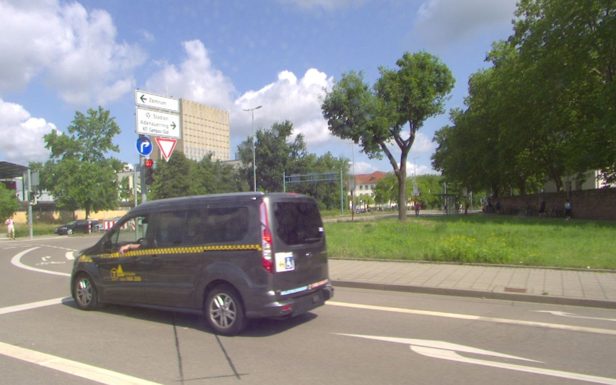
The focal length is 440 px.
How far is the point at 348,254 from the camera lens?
12833 mm

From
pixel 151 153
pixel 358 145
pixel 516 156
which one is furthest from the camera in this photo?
pixel 516 156

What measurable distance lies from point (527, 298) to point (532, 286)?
0.85 meters

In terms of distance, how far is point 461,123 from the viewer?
50.2 metres

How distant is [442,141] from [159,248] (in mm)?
68045

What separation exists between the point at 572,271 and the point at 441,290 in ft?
11.8

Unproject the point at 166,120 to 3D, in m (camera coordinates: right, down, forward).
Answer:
(-4.69, -2.28, 14.35)

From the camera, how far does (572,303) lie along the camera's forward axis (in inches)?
296

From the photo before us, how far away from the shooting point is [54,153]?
2093 inches

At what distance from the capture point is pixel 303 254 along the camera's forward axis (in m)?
5.72

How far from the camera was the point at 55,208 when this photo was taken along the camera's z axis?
61.2 m

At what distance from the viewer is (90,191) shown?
2012 inches

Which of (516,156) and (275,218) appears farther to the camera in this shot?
(516,156)

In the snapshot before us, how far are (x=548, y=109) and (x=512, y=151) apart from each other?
7.94m

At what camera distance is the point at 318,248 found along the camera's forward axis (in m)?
6.12

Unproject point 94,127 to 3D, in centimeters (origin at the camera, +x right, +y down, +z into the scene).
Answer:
(-2829, -833, 5678)

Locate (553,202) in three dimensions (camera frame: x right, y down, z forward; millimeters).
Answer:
(23089, 950, 43135)

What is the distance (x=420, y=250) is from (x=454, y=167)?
44.0 metres

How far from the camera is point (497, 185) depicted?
70.2 meters

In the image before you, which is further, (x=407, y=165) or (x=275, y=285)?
(x=407, y=165)

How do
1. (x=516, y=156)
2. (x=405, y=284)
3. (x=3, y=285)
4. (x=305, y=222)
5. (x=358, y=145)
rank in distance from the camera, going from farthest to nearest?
1. (x=516, y=156)
2. (x=358, y=145)
3. (x=3, y=285)
4. (x=405, y=284)
5. (x=305, y=222)

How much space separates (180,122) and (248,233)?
10236 millimetres
